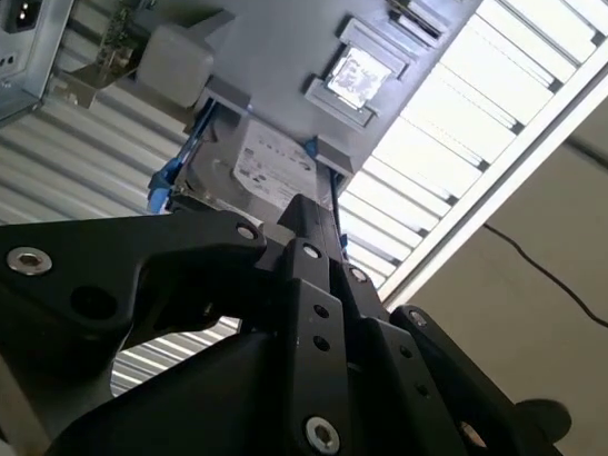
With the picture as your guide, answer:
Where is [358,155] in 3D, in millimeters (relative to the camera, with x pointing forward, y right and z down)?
(364, 45, -60)

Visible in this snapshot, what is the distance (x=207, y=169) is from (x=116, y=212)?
0.196 m

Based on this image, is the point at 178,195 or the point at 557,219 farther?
the point at 557,219

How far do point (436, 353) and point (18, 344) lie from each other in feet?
0.282

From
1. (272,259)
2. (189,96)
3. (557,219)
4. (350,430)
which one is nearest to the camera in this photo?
(350,430)

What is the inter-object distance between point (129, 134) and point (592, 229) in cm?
70.5

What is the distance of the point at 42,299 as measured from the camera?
63 millimetres

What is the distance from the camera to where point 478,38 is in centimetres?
32.8

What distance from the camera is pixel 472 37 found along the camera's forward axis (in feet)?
1.072

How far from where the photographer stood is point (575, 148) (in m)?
0.601

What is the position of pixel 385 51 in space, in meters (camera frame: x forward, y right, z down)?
(0.316, 0.058, -0.126)

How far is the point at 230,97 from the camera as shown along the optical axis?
1.019 ft

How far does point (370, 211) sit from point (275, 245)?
0.947 feet

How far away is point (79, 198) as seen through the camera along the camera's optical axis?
1.279 feet

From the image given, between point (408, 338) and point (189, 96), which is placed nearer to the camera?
point (408, 338)

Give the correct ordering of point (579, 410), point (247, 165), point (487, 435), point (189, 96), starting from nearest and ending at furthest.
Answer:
point (487, 435), point (189, 96), point (247, 165), point (579, 410)

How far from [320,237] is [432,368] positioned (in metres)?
0.051

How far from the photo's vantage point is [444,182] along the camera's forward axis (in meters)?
0.389

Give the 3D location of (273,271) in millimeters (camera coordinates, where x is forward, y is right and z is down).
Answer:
(110, -8, 11)

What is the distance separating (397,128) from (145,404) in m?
0.334

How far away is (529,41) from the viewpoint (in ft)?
1.081

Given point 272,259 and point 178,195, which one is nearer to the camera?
point 272,259

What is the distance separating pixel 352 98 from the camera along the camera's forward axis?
329 millimetres
